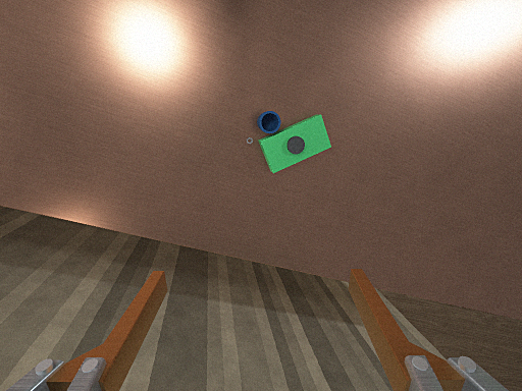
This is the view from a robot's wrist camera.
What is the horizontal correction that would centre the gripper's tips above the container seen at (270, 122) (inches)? 4.2
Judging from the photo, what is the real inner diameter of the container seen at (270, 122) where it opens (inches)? 1.1
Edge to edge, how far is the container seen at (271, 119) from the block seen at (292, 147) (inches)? 0.2
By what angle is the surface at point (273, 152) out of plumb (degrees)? 90
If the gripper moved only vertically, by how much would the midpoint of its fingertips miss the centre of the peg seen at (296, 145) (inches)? 5.0
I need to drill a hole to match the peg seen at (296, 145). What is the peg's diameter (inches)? 1.2
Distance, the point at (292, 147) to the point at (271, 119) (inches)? 2.3
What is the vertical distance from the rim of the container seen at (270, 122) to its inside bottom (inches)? 1.0
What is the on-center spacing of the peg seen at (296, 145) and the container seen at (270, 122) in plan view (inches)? 2.3
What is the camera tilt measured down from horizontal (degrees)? 71
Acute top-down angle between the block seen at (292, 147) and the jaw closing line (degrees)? 22
